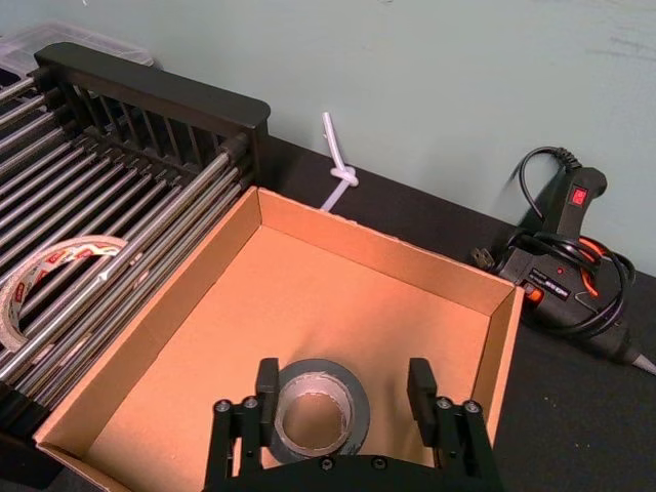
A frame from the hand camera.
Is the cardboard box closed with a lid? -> No, the box is open at the top.
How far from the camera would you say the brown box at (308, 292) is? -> Close to 291 mm.
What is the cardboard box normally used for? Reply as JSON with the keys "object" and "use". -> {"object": "cardboard box", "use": "holding or storing items"}
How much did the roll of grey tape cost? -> Can't tell from the photo.
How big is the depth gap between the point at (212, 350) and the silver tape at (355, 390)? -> by 39 mm
